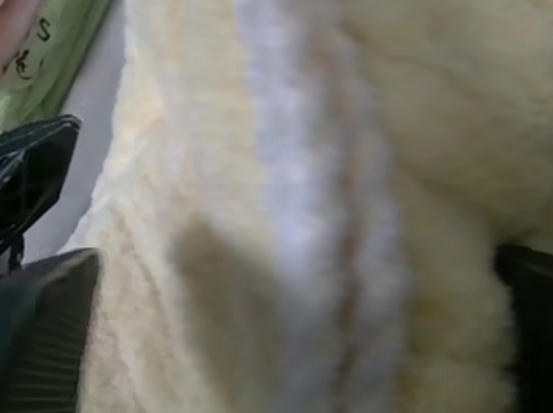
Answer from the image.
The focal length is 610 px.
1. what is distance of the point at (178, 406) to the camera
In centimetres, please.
Somewhere near 9.4 centimetres.
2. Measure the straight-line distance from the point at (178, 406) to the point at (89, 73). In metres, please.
I get 0.322 metres.
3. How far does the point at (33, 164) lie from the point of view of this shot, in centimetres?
Roughly 19.7 centimetres from the viewpoint.
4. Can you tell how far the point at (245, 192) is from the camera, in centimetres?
8.0 centimetres from the camera.
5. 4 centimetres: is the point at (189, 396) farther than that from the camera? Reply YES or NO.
YES.
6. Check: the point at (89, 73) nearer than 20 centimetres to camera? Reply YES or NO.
NO.
